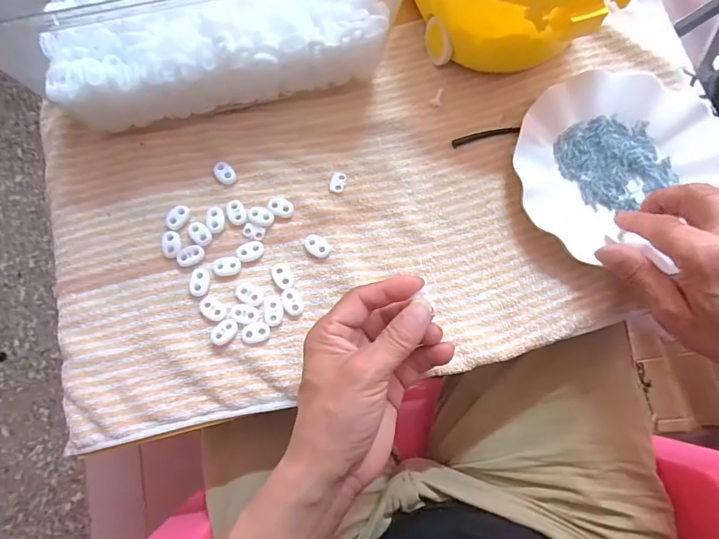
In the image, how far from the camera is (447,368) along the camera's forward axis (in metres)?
0.33

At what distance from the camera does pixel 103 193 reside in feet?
1.18

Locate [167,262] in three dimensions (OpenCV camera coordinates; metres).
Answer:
(-0.162, -0.006, 0.345)

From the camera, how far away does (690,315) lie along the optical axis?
11.21 inches

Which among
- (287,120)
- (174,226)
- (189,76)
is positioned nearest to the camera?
(189,76)

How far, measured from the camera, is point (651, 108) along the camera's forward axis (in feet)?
1.27

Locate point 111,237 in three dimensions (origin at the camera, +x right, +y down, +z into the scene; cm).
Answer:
(-21.2, -2.7, 34.8)

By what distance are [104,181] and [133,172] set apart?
0.03m

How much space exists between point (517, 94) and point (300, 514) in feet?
1.29

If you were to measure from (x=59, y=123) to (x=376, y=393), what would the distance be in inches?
14.62

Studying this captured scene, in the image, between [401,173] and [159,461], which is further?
[159,461]

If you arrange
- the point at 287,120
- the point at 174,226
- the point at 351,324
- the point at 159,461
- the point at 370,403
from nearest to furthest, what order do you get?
the point at 370,403 < the point at 351,324 < the point at 174,226 < the point at 287,120 < the point at 159,461

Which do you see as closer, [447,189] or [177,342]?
[177,342]

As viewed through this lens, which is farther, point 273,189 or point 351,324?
point 273,189

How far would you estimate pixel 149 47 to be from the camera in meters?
0.31

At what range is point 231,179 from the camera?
0.36 metres

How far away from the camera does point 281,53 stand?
321 mm

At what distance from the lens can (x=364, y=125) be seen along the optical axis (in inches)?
15.25

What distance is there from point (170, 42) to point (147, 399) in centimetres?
27.0

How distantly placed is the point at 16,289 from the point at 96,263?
70.1 centimetres

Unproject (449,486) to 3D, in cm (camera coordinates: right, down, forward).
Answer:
(8.0, 19.6, 38.3)

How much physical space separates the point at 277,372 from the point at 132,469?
0.62 metres

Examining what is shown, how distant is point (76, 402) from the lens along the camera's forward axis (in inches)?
12.00
